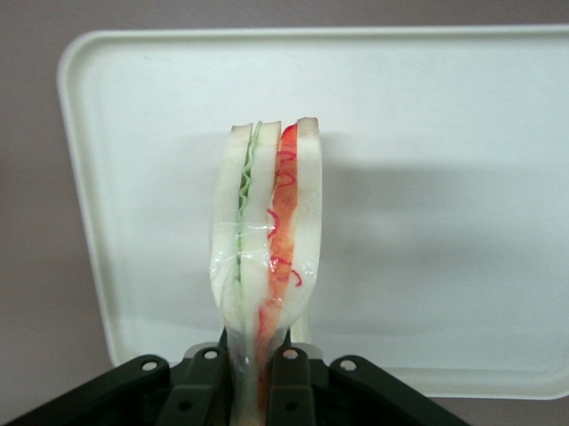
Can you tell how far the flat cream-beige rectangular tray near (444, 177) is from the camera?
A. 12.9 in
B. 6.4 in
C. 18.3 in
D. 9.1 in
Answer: D
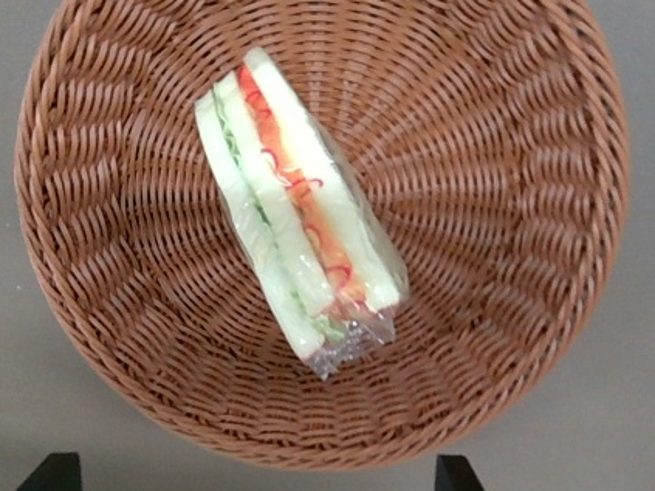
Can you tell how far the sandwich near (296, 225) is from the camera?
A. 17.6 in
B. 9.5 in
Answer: B
